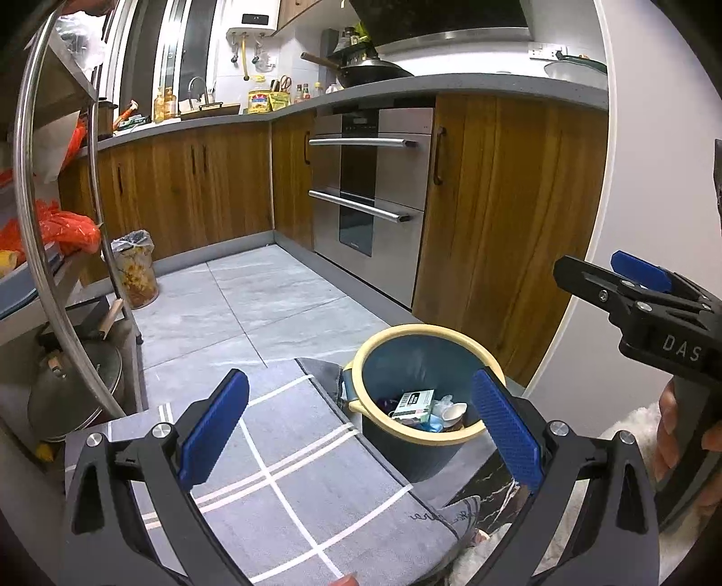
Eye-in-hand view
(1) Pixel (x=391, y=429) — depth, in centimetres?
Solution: 32.9 centimetres.
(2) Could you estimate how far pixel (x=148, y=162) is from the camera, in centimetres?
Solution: 92.3 centimetres.
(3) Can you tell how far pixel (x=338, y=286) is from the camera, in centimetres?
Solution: 116.8 centimetres.
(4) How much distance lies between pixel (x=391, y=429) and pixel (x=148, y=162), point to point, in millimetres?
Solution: 1439 millimetres.
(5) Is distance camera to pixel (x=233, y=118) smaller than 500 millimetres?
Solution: No.
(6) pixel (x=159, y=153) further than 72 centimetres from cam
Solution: Yes.
